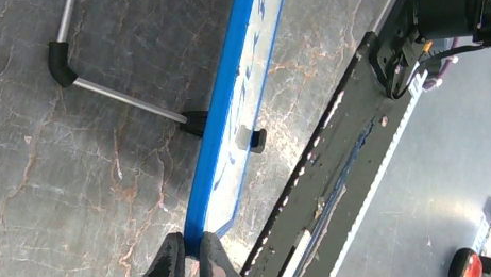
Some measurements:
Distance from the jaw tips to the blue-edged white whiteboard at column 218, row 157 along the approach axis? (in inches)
0.4
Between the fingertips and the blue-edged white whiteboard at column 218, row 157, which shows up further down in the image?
the fingertips
